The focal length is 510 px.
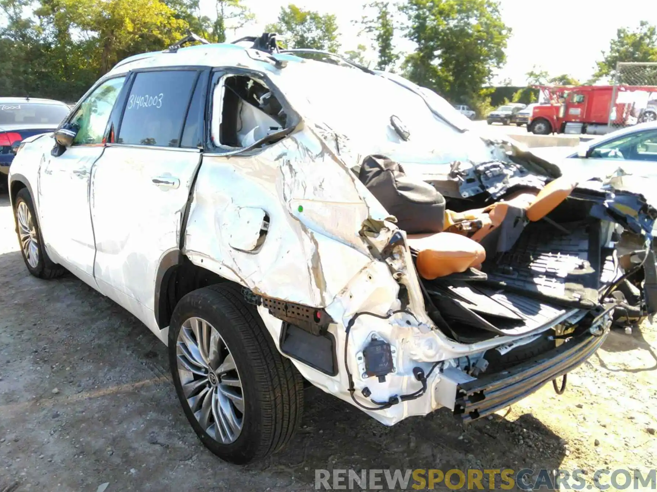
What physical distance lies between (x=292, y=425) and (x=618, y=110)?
23385 millimetres

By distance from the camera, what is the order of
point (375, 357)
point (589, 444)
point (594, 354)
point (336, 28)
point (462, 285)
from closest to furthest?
point (375, 357)
point (462, 285)
point (589, 444)
point (594, 354)
point (336, 28)

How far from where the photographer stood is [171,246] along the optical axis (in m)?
2.65

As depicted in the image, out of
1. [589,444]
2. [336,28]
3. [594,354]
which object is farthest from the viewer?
[336,28]

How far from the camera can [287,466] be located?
2.61 metres

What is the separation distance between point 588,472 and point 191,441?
2105 mm

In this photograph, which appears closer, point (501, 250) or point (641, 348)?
point (501, 250)

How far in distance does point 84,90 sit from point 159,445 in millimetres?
26391

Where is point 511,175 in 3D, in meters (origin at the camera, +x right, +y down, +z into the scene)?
(1.29, -0.50, 3.58)

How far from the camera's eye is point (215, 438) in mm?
2560

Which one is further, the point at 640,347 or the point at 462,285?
the point at 640,347

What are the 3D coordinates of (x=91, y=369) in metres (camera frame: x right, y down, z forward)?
(-1.63, 0.85, 3.46)

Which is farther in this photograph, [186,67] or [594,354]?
[594,354]

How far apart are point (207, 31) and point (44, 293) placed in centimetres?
3282

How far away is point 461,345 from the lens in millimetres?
2113

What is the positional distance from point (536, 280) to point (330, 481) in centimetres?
151

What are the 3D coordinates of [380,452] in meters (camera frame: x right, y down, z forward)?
(0.28, 1.11, 2.73)

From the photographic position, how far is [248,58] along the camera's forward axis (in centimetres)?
277

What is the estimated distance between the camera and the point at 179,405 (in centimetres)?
311

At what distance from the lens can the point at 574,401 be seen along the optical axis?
322 centimetres

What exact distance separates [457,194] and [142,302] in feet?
7.12

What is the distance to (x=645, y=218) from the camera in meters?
3.02

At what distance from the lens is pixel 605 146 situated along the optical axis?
6301mm
